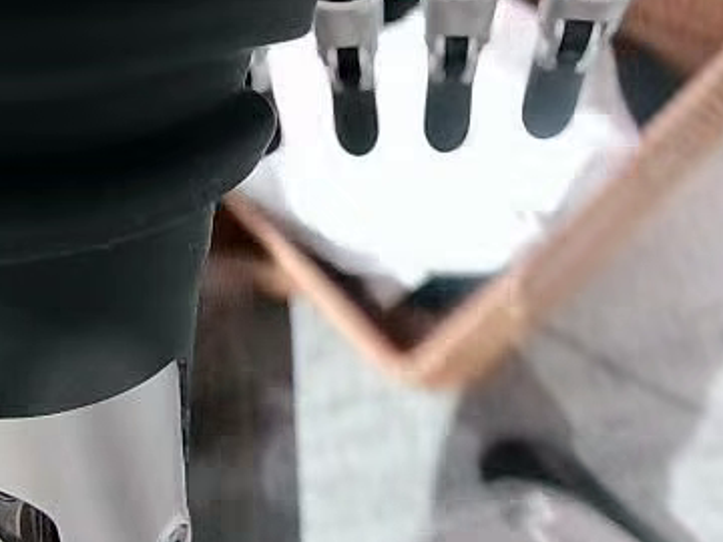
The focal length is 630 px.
How far back from the lens is pixel (225,424)?
=> ~64.7 cm
How far back from the lens is pixel (691,101)?
=> ~36.2 cm
How far back from the lens is pixel (151,434)?
=> ~7.4 cm
How far back from the lens is pixel (573,462)?
=> ~52.5 cm
